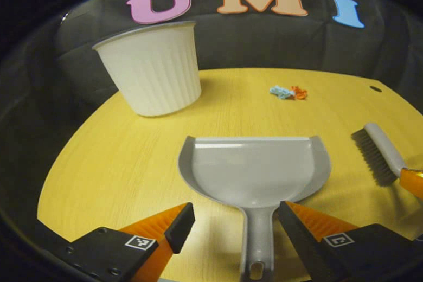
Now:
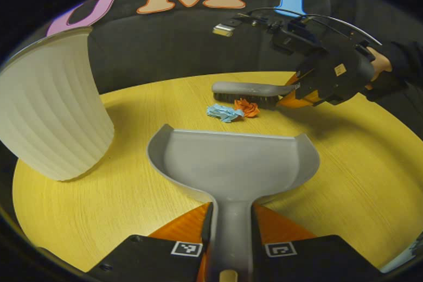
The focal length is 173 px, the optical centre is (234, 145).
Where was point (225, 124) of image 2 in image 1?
[281, 101]
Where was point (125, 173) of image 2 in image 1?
[203, 115]
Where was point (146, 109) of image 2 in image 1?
[225, 84]
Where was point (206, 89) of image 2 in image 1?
[273, 78]
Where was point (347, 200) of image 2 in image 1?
[360, 165]
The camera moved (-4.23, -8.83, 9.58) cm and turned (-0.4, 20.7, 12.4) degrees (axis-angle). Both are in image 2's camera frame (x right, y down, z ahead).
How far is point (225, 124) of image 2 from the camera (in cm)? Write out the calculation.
In image 1: (281, 101)
Lens distortion: too large to triangulate
Estimated depth ≈ 30.2 cm
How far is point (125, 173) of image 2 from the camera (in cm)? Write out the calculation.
In image 1: (203, 115)
Lens distortion: too large to triangulate
Estimated depth ≈ 20.6 cm
